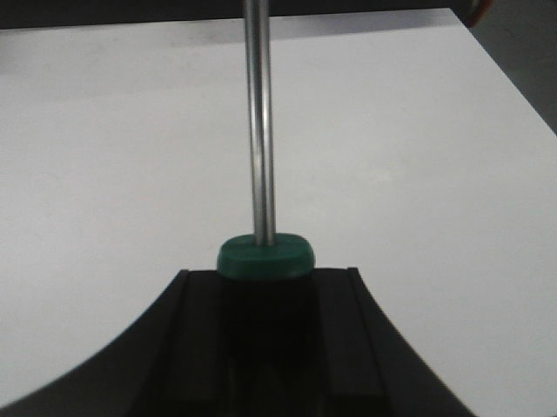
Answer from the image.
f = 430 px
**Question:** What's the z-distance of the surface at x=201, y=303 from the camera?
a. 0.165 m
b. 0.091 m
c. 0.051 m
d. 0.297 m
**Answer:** b. 0.091 m

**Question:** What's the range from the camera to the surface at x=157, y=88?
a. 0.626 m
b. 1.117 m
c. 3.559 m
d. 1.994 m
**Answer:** a. 0.626 m

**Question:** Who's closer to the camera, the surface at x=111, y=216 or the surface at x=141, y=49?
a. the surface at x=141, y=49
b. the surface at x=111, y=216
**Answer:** b. the surface at x=111, y=216

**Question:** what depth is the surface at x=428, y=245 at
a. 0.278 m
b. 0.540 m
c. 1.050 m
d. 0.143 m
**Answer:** b. 0.540 m

